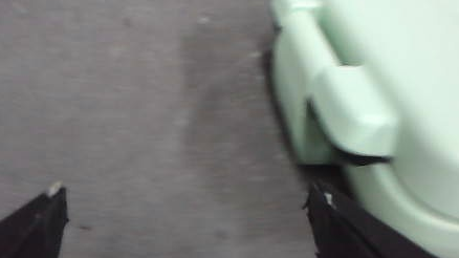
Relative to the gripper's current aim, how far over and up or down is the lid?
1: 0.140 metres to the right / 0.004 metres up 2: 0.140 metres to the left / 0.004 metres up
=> 1
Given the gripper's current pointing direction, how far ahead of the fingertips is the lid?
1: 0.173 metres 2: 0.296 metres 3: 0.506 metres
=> 1
